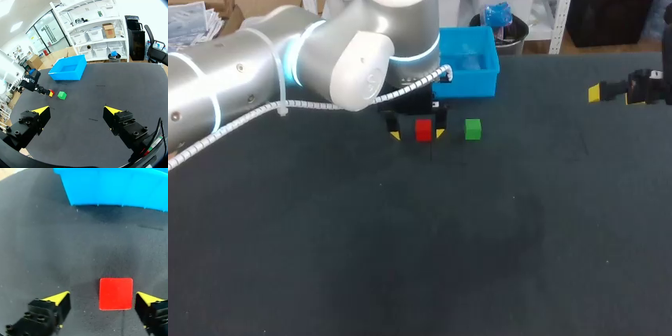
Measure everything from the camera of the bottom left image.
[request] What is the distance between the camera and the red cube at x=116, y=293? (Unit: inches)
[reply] 3.4
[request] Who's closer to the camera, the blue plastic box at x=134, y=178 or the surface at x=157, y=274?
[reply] blue plastic box at x=134, y=178
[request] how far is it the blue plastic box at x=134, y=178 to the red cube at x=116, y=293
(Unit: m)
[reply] 0.115
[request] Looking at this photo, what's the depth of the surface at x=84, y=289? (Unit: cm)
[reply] 11.9
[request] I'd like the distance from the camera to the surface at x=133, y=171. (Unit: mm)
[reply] 76
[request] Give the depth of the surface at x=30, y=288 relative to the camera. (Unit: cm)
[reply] 12.6
